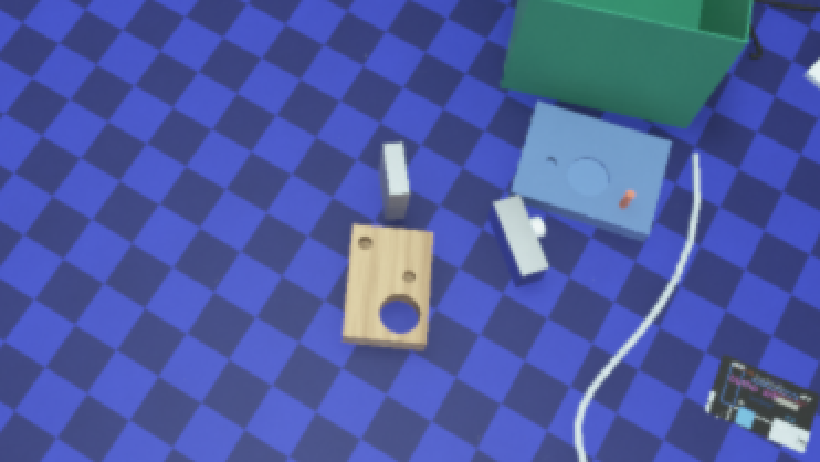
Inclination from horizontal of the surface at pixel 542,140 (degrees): 1°
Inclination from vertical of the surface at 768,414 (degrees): 90°
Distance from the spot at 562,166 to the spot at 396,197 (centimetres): 16.3 centimetres
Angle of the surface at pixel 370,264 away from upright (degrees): 90°
